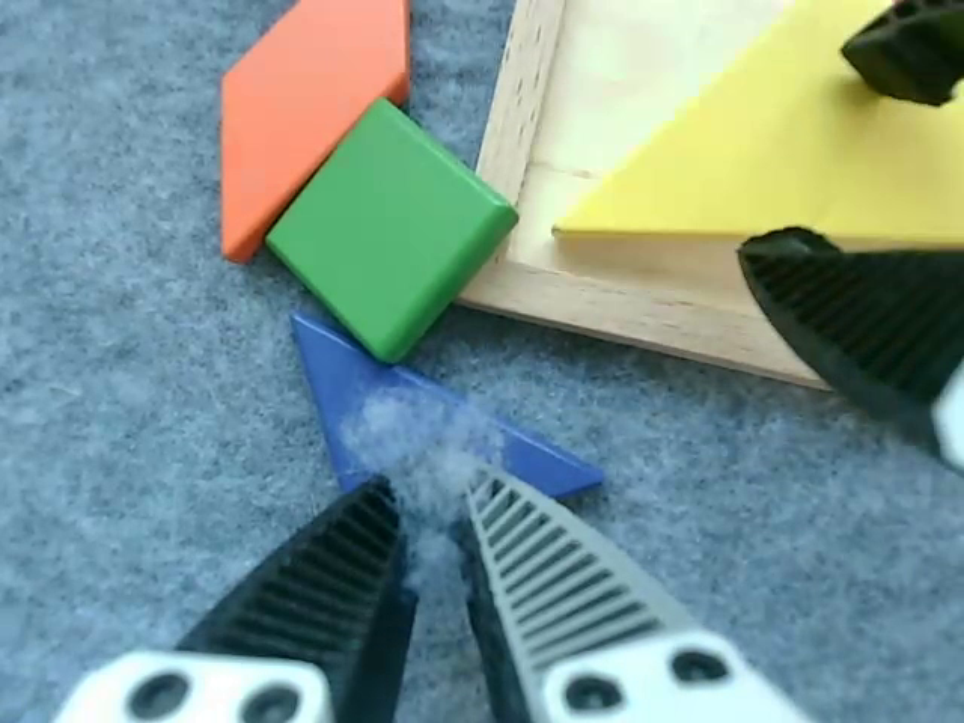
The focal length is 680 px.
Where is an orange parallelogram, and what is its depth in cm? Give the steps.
Pixel: (309, 106)
Opposite edges: (244, 56), (335, 146)
Apparent span = sqrt((335 - 244)^2 + (146 - 56)^2) = 128 px
Actual span: about 2.5 cm
Distance = focal length * actual span / apparent span = 680 * 2.5 / 128 = 13.3 cm
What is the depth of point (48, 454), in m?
0.132
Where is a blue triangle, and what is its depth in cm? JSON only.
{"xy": [377, 407], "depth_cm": 12.3}
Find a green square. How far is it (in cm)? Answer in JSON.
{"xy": [392, 226], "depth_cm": 11.9}
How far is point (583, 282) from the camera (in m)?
0.124
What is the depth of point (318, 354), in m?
0.124
